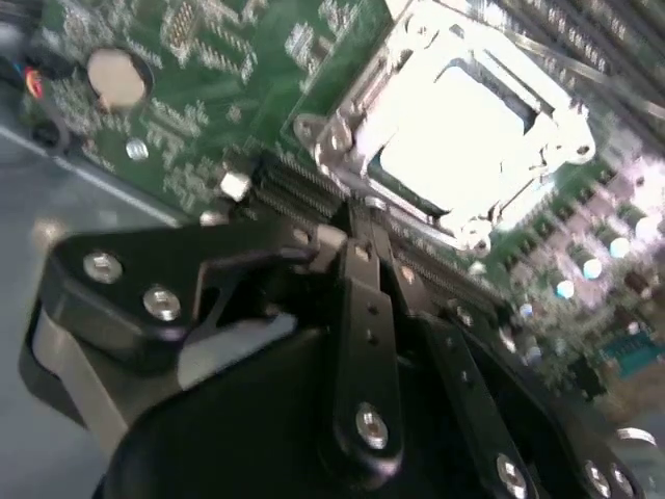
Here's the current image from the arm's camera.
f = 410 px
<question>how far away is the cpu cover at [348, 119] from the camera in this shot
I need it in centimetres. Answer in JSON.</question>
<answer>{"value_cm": 15.2}</answer>
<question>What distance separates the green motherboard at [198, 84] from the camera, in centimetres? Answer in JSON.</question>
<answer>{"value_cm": 15.2}</answer>
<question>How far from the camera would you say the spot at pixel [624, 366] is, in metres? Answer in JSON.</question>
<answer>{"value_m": 0.215}</answer>
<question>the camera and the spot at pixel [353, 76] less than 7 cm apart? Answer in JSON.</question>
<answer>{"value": false}</answer>
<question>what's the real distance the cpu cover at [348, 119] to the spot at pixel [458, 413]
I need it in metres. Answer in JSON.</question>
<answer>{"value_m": 0.111}</answer>
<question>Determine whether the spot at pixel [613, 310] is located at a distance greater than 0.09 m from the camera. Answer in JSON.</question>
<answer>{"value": true}</answer>
